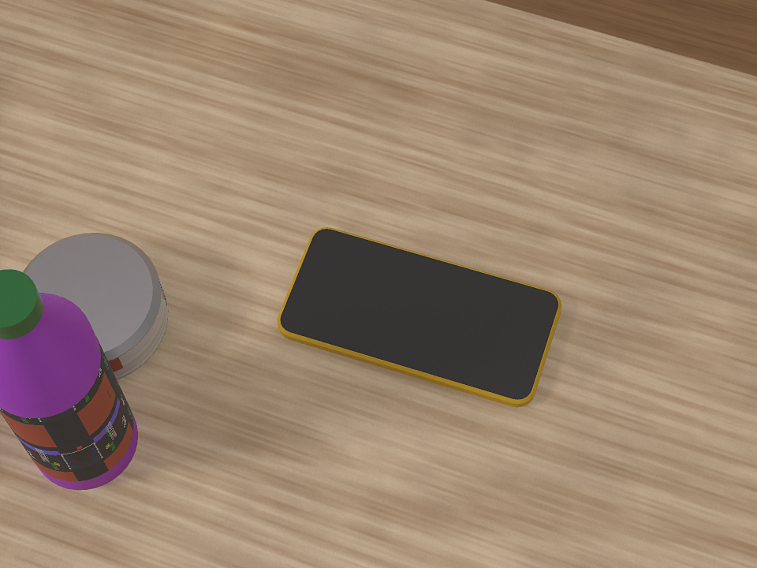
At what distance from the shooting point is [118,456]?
83.3cm

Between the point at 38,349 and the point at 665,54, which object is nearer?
the point at 38,349

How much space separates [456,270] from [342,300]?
0.07 meters

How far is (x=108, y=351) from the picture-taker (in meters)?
0.85

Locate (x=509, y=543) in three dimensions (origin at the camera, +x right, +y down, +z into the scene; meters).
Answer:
(0.071, 0.141, 0.825)

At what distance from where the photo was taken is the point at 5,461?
85.5cm

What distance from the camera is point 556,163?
0.93 m

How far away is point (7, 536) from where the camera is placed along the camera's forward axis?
83.5cm

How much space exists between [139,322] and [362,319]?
0.13m

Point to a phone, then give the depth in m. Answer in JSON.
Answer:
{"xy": [421, 316], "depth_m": 0.879}

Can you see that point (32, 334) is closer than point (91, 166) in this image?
Yes

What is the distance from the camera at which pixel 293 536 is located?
831 millimetres

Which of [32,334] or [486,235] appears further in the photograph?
[486,235]

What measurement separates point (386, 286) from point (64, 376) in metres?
0.23

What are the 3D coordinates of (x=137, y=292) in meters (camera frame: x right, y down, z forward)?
(-0.137, 0.005, 0.861)

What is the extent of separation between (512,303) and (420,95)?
0.16m

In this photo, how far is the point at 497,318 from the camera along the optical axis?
877 millimetres

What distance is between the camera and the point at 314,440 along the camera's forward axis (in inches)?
33.67
